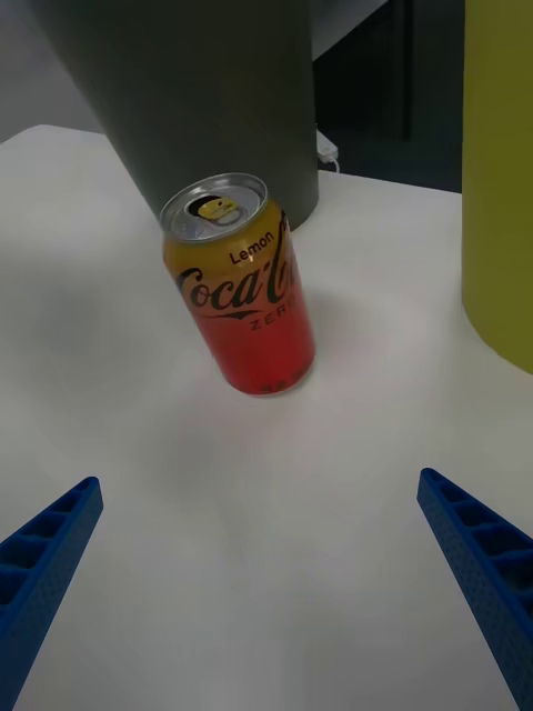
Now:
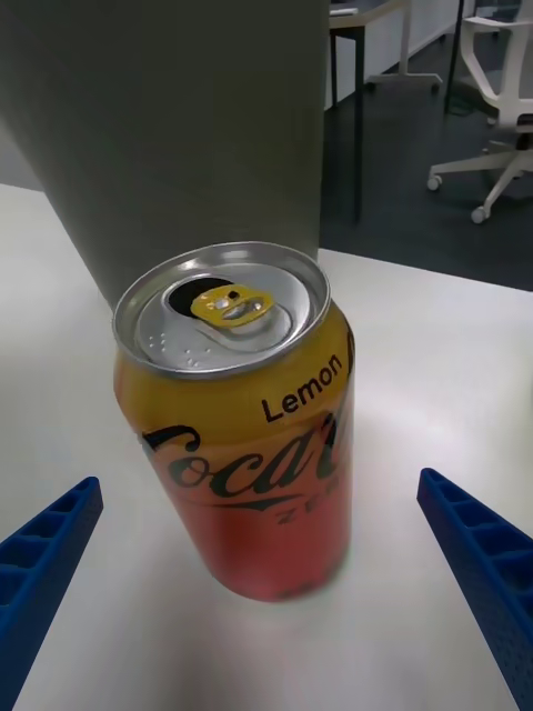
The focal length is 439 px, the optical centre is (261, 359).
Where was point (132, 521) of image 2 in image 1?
[181, 362]
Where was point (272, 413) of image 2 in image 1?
[235, 259]
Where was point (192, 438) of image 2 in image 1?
[198, 273]
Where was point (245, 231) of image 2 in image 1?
[251, 163]
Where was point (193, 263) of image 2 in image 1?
[199, 189]
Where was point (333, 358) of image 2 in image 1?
[268, 233]
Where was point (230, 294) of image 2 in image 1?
[219, 203]
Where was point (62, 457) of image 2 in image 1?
[136, 329]
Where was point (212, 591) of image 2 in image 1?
[229, 395]
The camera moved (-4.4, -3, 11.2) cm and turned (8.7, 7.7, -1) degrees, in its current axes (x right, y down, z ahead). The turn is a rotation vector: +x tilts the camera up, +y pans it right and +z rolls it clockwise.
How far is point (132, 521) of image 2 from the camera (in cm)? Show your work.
Same point in image 1: (181, 362)
Lens distortion: small
With the camera's turn undone = (181, 362) rotated by (-8.7, -7.7, 1) degrees = (116, 429)
Parallax in y = 429 - 521 = -92 px
Pixels from centre = 429 - 359 = 70 px
Depth = (focal length * move down - pixels from centre * move ahead) / parallax = (439 * (-3) - 70 * 11.2) / (-92) = (-1317 - 784) / (-92) = -2101 / (-92) = 22.8 cm
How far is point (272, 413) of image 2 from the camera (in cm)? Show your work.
Same point in image 1: (235, 259)
Lens distortion: small
With the camera's turn undone = (235, 259) rotated by (-8.7, -7.7, 1) degrees = (177, 325)
Parallax in x = 177 - 272 = -95 px
Pixels from centre = 177 - 261 = -84 px
Depth = (focal length * move right - pixels from centre * move ahead) / parallax = (439 * (-4.4) - (-84) * 11.2) / (-95) = (-1931.6 - (-940.8)) / (-95) = -990.8 / (-95) = 10.4 cm
